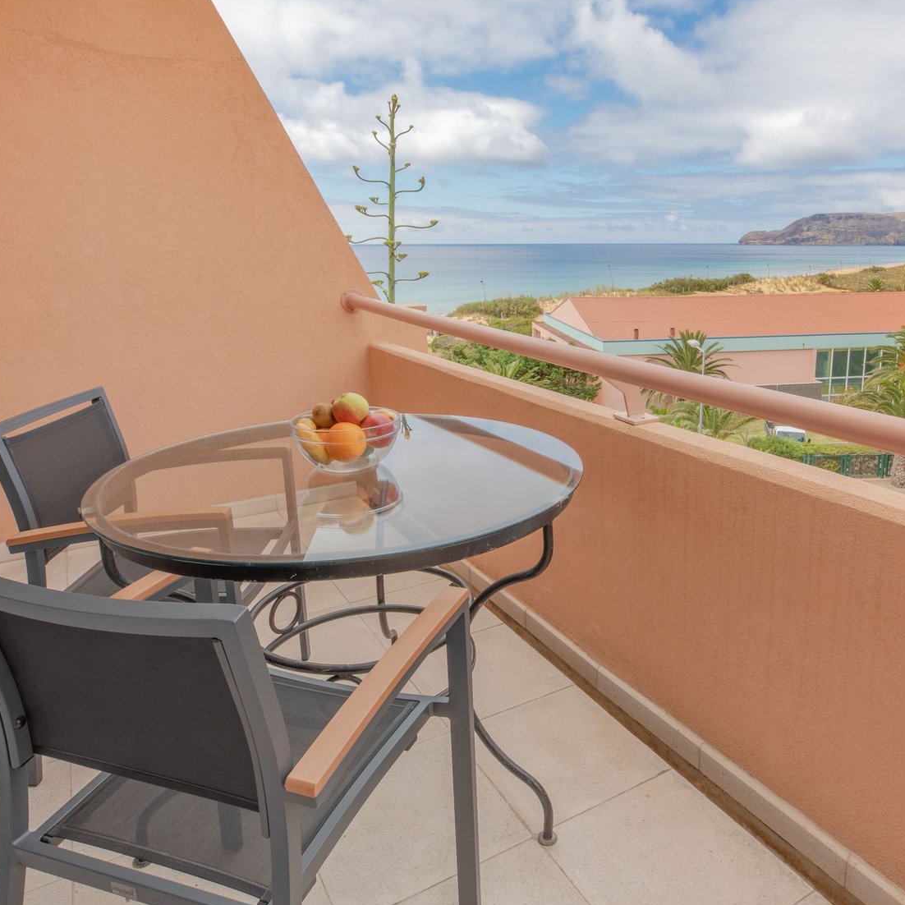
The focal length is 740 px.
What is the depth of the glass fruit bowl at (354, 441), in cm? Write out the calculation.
Edges: (293, 439), (401, 426)
Physical size ≈ 23.6 cm
Apparent size = √((401 - 293)² + (439 - 426)²) = 109 px
Depth = focal length · physical size / apparent size = 740 · 23.6 / 109 = 160.2 cm
